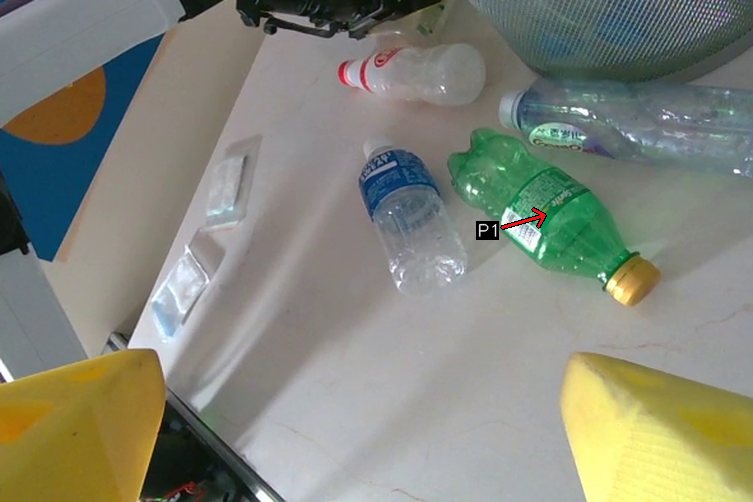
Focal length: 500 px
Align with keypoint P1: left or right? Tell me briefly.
Keypoint P1? right.
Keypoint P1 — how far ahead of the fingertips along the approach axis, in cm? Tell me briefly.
21.7 cm along the approach axis.
